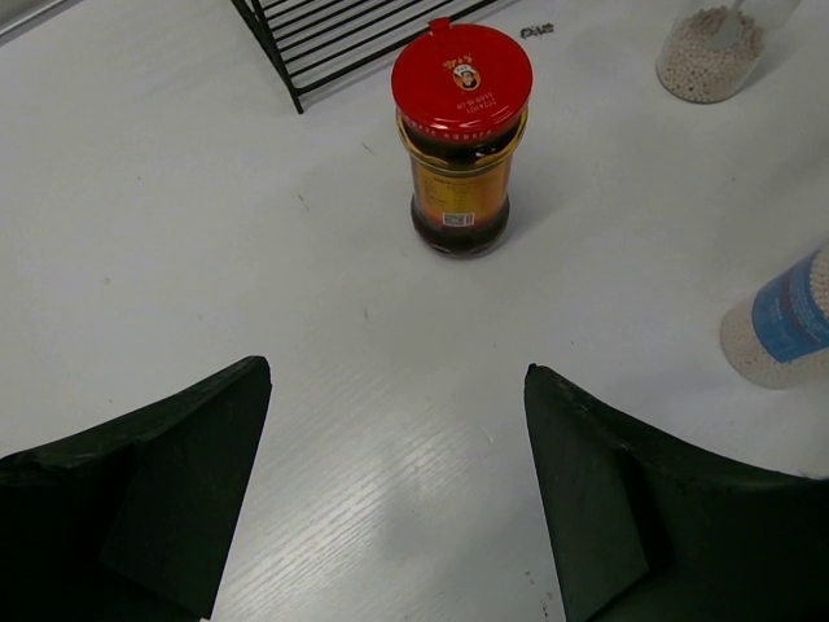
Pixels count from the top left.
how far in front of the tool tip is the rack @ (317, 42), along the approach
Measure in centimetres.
36.8 centimetres.
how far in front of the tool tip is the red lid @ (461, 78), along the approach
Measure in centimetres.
15.0 centimetres.
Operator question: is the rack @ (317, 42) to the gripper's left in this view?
Yes.
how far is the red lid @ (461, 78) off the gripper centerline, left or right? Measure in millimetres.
26 millimetres right, roughly.
